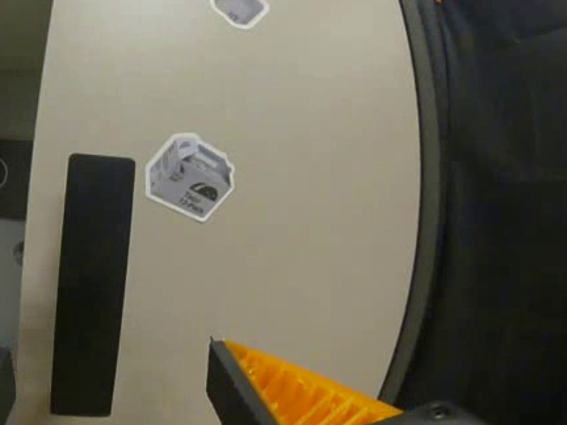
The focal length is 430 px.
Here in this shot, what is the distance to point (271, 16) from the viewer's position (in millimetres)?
238

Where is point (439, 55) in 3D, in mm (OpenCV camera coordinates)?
(497, -465, 1093)

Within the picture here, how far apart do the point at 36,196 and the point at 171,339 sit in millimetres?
116

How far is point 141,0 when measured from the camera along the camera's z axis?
0.207 m

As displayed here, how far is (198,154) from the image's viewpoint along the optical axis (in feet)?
0.721

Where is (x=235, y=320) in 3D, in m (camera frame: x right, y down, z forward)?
(-0.023, 0.069, 0.232)

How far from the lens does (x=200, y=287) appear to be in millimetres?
223

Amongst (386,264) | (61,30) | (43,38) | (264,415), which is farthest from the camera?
(43,38)

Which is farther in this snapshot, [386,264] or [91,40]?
[386,264]

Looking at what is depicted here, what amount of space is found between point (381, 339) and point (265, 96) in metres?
0.191

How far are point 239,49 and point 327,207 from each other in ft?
0.382

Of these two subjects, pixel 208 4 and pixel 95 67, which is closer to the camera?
pixel 95 67

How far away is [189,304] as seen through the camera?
22.1cm

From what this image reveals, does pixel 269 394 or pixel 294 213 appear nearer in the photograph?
pixel 269 394

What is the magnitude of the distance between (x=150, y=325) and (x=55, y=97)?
151 mm

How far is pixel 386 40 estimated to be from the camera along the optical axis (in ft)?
0.890

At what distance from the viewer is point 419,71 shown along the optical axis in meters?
0.279

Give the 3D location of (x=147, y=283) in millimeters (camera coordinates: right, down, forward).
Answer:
(-69, 44, 211)

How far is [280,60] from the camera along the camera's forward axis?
0.784ft

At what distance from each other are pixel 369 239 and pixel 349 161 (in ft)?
0.179

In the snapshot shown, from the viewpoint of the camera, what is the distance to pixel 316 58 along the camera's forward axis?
0.249 meters

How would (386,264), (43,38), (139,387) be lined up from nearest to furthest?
(139,387) → (386,264) → (43,38)

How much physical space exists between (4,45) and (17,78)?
90 mm
